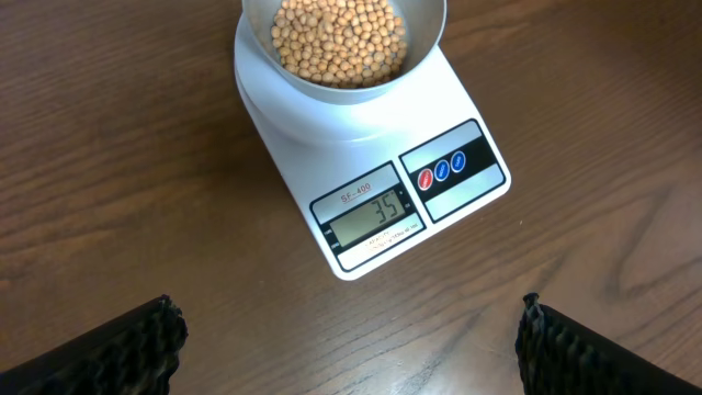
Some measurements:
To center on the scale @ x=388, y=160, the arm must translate right.
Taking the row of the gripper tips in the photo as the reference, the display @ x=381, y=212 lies above it.
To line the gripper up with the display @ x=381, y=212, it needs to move 2.0 centimeters right.
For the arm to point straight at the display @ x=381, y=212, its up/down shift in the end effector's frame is 4.8 centimeters down.
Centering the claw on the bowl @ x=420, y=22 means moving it 4.5 centimeters right and 7.3 centimeters up.
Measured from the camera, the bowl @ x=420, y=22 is 23.6 centimeters away.
